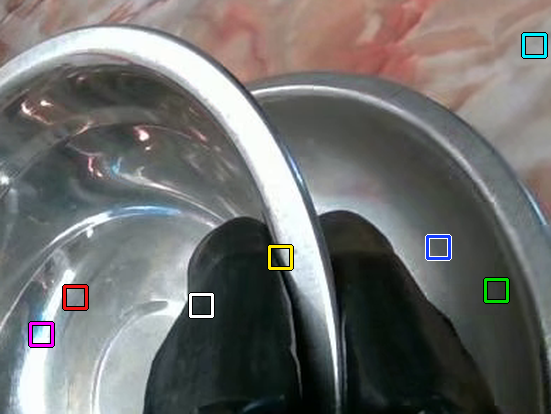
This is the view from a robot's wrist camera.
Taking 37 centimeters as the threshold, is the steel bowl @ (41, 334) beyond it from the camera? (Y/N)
N
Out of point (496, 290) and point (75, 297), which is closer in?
Point (496, 290)
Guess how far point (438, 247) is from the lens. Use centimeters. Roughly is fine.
13 centimeters
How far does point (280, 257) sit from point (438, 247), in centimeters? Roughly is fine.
7 centimeters
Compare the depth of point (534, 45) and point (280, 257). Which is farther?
Point (534, 45)
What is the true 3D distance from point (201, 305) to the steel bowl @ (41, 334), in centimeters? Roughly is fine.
11 centimeters
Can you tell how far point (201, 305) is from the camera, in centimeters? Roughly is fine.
6 centimeters
